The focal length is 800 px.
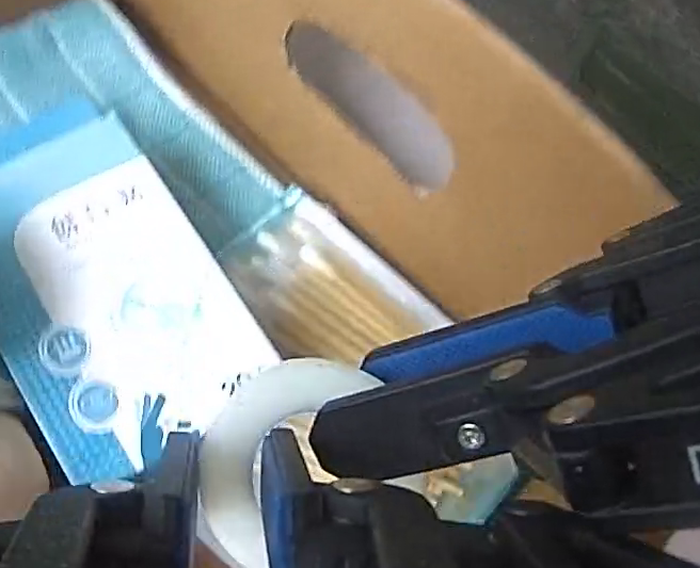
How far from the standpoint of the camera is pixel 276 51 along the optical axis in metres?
0.297

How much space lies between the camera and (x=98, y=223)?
24.1 centimetres

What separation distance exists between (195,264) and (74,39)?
133 millimetres

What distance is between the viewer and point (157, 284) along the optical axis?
9.27 inches

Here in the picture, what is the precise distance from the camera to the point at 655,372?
105 mm

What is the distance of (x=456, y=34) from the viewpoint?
244mm

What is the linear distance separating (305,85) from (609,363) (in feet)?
0.705

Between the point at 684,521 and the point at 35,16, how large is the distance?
0.307 m

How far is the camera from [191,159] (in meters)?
0.299

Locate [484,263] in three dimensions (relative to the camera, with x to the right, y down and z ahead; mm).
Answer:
(48, -7, 277)

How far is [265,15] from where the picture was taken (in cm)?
29.2

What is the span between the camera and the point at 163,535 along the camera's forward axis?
0.312 ft

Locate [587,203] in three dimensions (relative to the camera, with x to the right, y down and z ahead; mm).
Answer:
(75, -25, 241)

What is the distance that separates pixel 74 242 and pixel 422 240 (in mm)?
126

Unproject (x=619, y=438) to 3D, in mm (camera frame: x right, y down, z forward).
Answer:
(37, 21, 101)

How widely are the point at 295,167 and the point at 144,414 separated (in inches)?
5.52

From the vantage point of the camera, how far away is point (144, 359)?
0.735 ft
